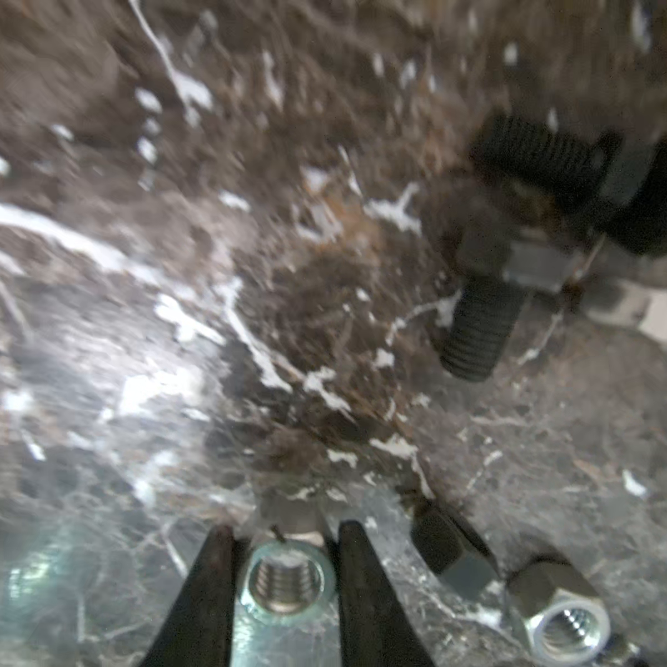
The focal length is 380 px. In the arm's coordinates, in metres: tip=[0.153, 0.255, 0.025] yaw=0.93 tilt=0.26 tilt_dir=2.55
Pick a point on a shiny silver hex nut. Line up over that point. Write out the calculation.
Shiny silver hex nut: at (287, 580)
Spot straight below the gripper: (288, 544)
Gap right in the image ≈ 0.000 m
Gap up in the image ≈ -0.005 m
Image right, in the arm's axes = (cos(yaw), sin(yaw)) = (cos(0.93), sin(0.93)) = (0.598, 0.802)
Image up, in the arm's axes = (-sin(yaw), cos(yaw)) = (-0.802, 0.598)
Move = gap right × image right + gap up × image up = 0.000 × (0.598, 0.802) + (-0.005) × (-0.802, 0.598) = (0.004, -0.003) m
Goal = tip + move = (0.153, 0.255) + (0.004, -0.003) = (0.157, 0.252) m
Distance to move = √(0.004² + (-0.003)²) = 0.005 m
Lined up before moving (within 0.02 m)? 0.005 < 0.02, so yes
